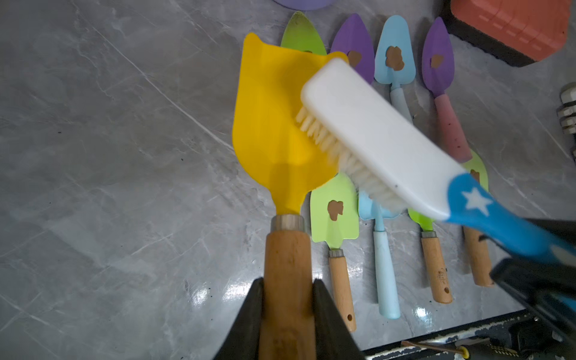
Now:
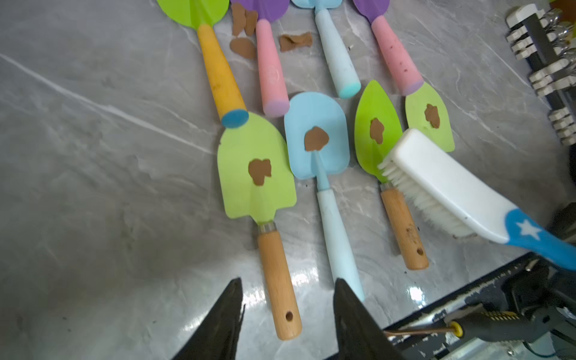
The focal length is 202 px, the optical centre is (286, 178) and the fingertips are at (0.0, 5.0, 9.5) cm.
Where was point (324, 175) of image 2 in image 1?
[381, 219]
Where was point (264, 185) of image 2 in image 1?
[337, 220]
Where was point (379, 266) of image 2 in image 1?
[411, 292]
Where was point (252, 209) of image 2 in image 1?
[327, 237]
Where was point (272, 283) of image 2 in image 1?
[339, 292]
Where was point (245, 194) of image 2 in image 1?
[324, 226]
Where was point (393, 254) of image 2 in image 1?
[422, 285]
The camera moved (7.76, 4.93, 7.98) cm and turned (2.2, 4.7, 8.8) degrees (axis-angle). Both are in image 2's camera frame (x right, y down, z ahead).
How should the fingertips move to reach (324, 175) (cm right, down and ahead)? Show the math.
Match in image 1: (381, 219)
Lens distortion: small
With the camera's turn undone = (381, 219) rotated by (-2.2, -4.7, -8.8) degrees = (368, 212)
Parallax in x = 368 - 324 = 44 px
Pixels from centre = 368 - 286 = 82 px
Depth = (focal length * move right - pixels from centre * move ahead) / parallax = (202 * 7.76 - 82 * 7.98) / 44 = (1567.52 - 654.36) / 44 = 913.16 / 44 = 20.8 cm
Right of the camera = (x - centre x) * depth / focal length = (324 - 286) * 20.8 / 202 = 3.9 cm
Down from the camera = (y - centre y) * depth / focal length = (175 - 178) * 20.8 / 202 = -0.3 cm
From the fingertips = (right, down, depth) - fingertips = (3.9, -0.3, 20.8) - (0.0, 5.0, 9.5) = (3.9, -5.3, 11.3) cm
Would closing now pinch that exact spot? no
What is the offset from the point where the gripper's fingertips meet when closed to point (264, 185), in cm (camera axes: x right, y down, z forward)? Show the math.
Match in image 1: (337, 220)
Lens distortion: small
With the camera's turn undone = (337, 220) rotated by (-2.2, -4.7, -8.8) degrees = (326, 220)
Parallax in x = 326 - 264 = 62 px
Pixels from centre = 326 - 286 = 40 px
Depth = (focal length * move right - pixels from centre * move ahead) / parallax = (202 * 7.76 - 40 * 7.98) / 62 = (1567.52 - 319.2) / 62 = 1248.32 / 62 = 20.1 cm
Right of the camera = (x - centre x) * depth / focal length = (264 - 286) * 20.1 / 202 = -2.2 cm
Down from the camera = (y - centre y) * depth / focal length = (185 - 178) * 20.1 / 202 = 0.7 cm
From the fingertips = (right, down, depth) - fingertips = (-2.2, 0.7, 20.1) - (0.0, 5.0, 9.5) = (-2.2, -4.3, 10.6) cm
Would closing now pinch that exact spot? no
